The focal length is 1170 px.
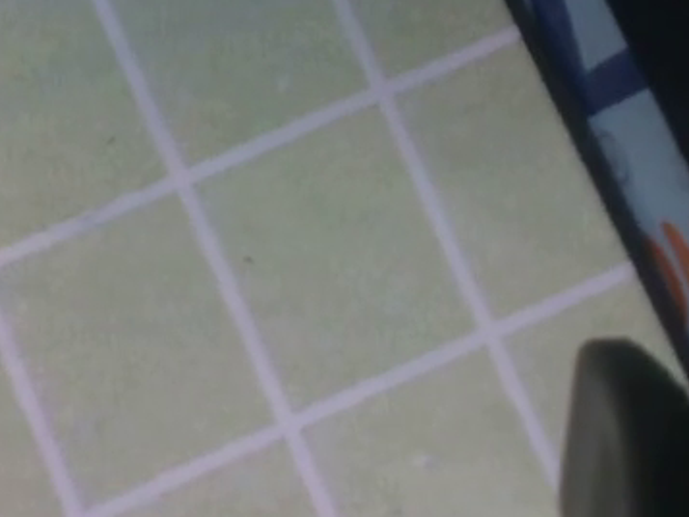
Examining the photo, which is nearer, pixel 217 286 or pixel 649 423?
pixel 649 423

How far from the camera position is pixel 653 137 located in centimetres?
20.0

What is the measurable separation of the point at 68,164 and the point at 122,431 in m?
0.048

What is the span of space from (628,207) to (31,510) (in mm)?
119

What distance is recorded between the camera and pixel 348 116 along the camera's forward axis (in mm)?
213

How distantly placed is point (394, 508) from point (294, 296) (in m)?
0.041

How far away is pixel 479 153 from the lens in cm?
21.6

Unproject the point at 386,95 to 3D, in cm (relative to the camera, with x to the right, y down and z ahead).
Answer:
(0.8, -3.0, 21.4)

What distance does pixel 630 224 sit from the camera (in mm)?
217

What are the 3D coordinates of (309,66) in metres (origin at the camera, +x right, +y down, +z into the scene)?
(-0.006, -0.035, 0.212)

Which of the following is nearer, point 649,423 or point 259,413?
point 649,423

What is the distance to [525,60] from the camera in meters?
0.219

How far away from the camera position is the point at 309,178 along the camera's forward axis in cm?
21.1

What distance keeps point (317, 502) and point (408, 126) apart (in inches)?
2.73

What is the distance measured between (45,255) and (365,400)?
0.205 feet

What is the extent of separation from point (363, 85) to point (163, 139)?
0.124 ft

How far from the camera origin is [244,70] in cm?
21.1

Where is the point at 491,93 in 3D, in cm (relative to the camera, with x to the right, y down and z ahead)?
(2.7, -3.0, 21.7)

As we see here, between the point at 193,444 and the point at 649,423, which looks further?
the point at 193,444

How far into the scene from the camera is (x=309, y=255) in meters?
0.210

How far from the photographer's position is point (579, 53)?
20.9cm
